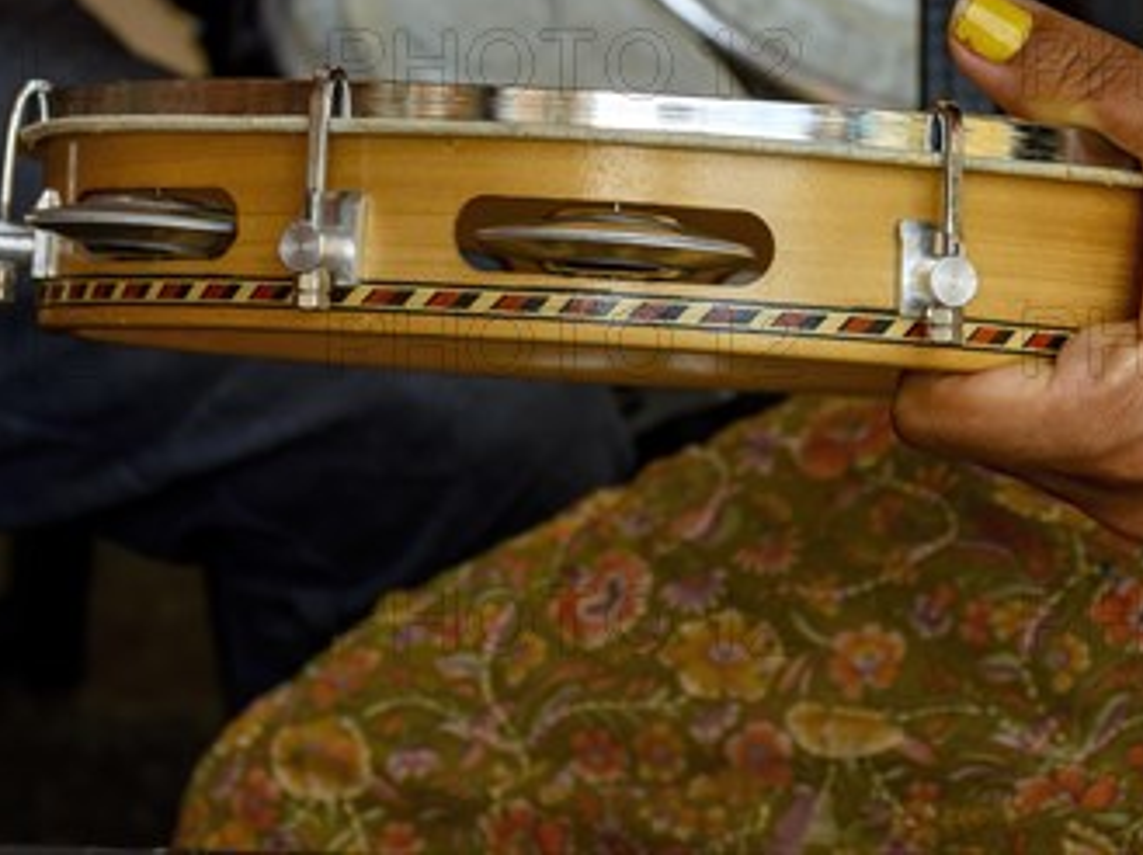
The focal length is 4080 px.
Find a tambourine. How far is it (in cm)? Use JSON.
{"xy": [564, 227], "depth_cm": 87.2}
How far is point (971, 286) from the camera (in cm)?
89.1
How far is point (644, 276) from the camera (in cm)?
88.4
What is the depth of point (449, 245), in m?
0.89
